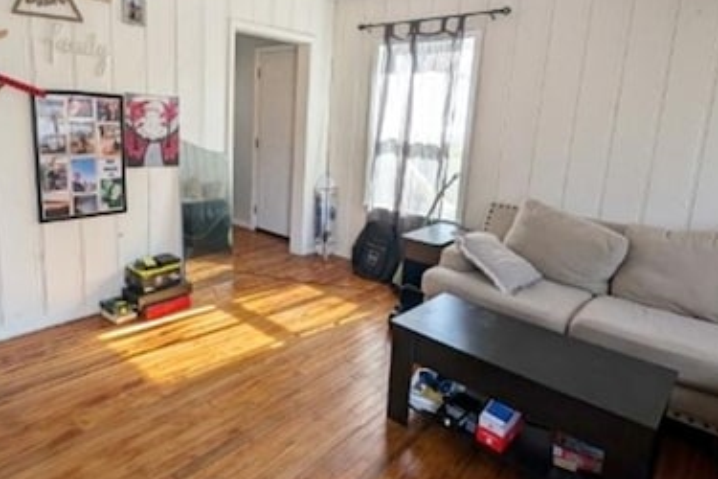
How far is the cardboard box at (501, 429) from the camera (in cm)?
189.2
